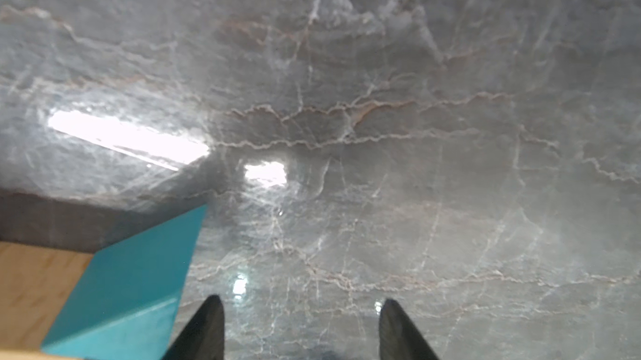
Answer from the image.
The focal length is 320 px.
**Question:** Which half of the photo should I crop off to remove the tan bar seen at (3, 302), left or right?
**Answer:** left

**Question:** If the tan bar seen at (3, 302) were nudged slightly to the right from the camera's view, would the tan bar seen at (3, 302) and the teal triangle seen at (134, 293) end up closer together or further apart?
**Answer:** closer together

